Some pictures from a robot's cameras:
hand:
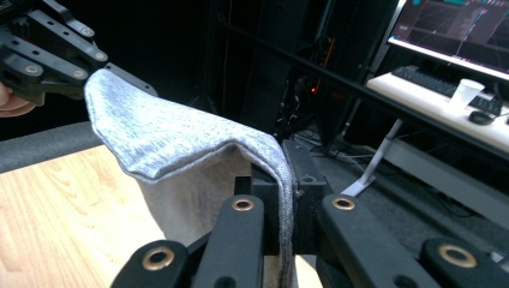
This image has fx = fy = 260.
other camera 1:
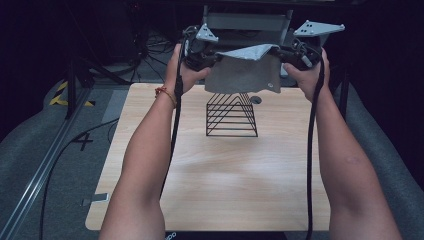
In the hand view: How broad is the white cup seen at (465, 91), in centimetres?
7.9
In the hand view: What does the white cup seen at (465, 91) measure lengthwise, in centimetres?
12.0
